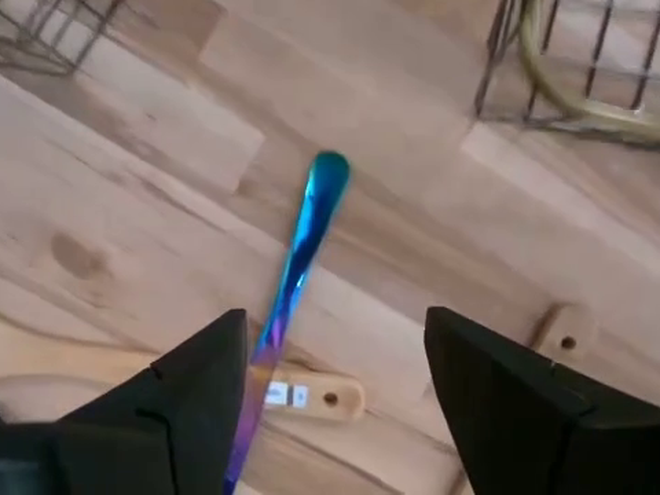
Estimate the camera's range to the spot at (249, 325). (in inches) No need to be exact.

10

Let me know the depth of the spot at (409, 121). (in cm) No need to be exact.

23

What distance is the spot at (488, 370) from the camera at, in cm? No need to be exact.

8

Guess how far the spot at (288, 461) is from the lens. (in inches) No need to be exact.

10

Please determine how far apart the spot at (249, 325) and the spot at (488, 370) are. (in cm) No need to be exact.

18

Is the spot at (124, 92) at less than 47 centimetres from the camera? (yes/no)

Yes.

